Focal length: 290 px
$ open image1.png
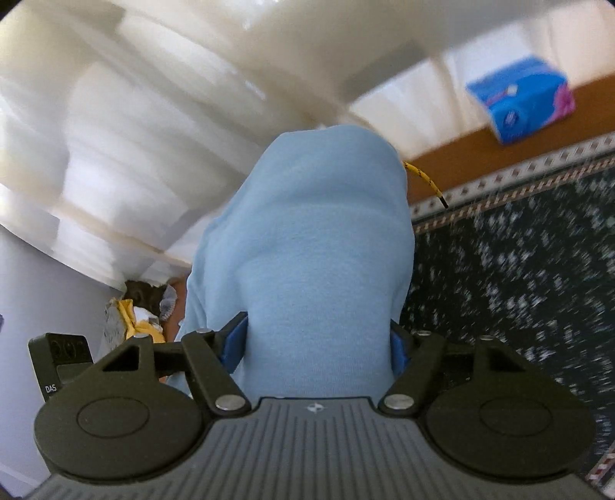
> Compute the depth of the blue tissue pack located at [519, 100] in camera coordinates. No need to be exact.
226 mm
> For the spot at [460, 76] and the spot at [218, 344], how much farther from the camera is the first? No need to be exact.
180 mm
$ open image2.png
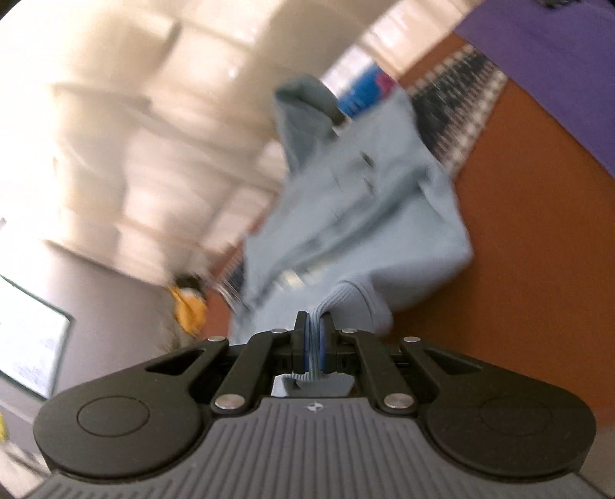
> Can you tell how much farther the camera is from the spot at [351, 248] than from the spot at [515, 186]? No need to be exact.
152 mm
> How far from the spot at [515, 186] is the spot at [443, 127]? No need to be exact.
162 mm
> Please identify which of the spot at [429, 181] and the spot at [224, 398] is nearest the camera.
The spot at [224, 398]
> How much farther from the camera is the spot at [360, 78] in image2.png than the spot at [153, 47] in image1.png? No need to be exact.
256 mm
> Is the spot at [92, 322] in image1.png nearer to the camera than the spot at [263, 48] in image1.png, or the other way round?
The spot at [263, 48] in image1.png
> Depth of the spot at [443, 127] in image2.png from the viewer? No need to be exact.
338 mm
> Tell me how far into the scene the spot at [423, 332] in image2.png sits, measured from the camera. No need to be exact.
261 mm
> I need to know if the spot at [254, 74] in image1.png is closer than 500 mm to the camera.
Yes
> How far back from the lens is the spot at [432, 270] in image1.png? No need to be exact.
286 mm
